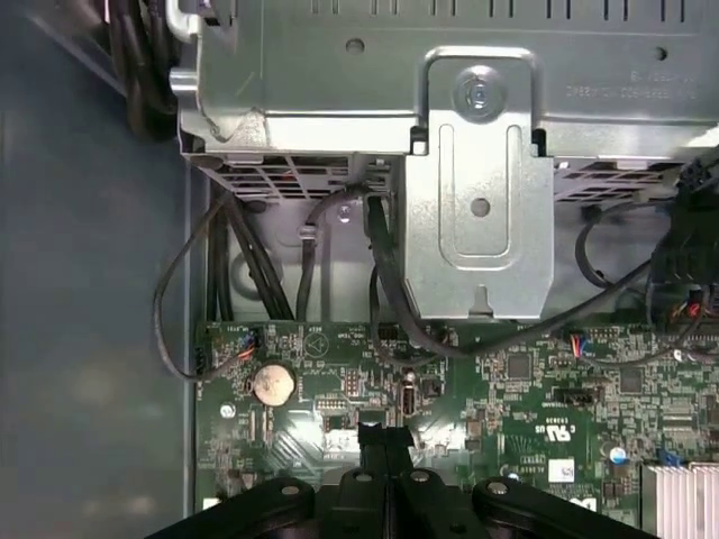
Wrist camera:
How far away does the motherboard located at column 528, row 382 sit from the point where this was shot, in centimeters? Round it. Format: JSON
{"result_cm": 23}
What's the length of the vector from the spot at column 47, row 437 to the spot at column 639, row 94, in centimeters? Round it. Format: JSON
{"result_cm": 21}
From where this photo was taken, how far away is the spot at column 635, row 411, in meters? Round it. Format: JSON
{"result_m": 0.23}
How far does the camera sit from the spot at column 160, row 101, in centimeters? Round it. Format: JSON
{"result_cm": 15}
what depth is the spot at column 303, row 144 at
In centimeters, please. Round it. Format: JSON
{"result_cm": 15}
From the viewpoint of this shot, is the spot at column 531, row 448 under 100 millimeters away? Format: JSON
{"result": false}
